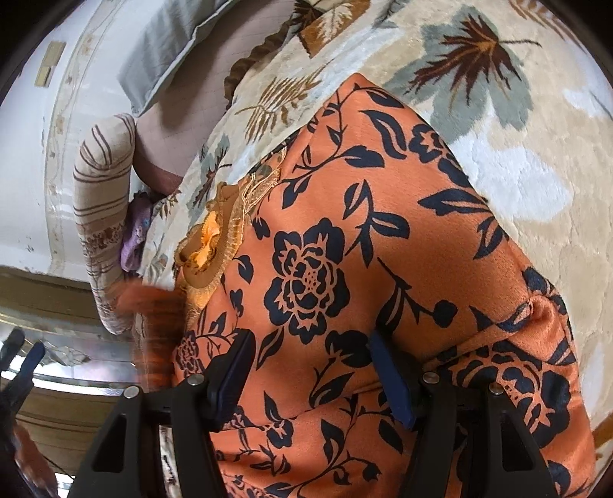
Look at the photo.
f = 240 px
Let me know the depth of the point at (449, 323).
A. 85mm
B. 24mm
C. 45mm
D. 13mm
A. 85mm
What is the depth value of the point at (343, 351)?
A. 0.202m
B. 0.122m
B. 0.122m
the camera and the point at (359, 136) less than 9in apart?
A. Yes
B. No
A. Yes
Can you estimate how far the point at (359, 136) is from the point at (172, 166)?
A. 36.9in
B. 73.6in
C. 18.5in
C. 18.5in
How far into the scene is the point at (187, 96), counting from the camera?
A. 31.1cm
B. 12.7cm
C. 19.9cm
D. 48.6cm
A. 31.1cm
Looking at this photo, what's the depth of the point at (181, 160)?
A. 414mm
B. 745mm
A. 414mm
